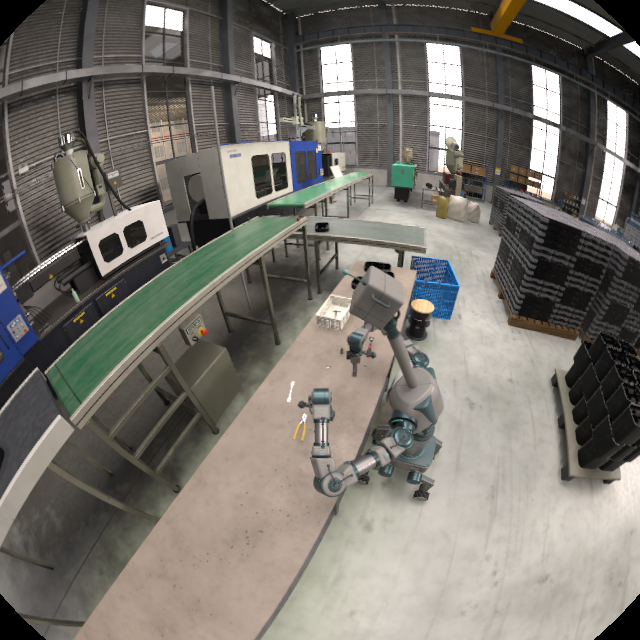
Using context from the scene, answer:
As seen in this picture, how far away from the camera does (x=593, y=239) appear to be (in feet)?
5.256

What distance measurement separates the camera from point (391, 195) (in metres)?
9.416

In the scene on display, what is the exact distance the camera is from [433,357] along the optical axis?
7.948 ft

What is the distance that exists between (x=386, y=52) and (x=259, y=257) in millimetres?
13640

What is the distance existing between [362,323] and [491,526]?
6.192 feet

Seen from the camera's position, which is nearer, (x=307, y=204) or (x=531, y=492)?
(x=531, y=492)

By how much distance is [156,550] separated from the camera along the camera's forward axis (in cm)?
66.4

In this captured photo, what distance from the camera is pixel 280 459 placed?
1130 millimetres

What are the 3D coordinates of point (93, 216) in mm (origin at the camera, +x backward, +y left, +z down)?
(-3916, 5323, -2432)

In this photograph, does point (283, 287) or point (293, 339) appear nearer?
point (293, 339)

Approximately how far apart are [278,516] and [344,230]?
299.7cm

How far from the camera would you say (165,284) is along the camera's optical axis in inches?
66.02

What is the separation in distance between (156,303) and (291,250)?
3.610 meters

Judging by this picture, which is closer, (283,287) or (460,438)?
(460,438)

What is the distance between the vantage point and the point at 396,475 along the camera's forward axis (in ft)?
5.036

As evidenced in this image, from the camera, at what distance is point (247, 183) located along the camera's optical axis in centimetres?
454.0

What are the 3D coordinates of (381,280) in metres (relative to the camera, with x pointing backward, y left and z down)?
(-0.796, -0.198, -0.127)

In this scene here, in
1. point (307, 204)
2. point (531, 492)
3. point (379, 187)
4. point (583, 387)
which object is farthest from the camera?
point (379, 187)

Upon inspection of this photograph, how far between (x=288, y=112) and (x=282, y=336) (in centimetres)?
1312.3

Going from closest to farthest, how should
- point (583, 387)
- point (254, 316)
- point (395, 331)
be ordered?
point (395, 331)
point (583, 387)
point (254, 316)

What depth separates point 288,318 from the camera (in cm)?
307.7

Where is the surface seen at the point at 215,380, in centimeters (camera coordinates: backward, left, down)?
(-187.0, 83.4, 48.3)

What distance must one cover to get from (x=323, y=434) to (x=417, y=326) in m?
2.045
